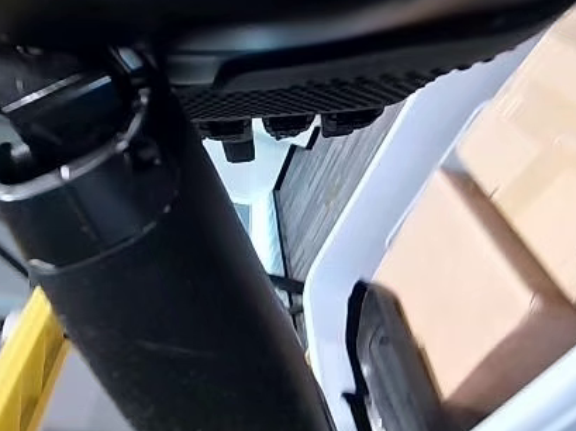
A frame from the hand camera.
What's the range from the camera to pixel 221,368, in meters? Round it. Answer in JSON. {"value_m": 0.06}
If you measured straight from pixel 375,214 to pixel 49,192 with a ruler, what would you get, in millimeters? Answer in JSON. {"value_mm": 646}
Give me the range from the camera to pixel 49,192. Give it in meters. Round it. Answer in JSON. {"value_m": 0.05}
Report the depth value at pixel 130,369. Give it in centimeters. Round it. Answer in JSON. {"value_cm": 6}
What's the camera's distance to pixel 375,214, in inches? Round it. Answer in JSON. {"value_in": 26}
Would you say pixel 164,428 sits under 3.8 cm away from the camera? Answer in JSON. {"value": false}
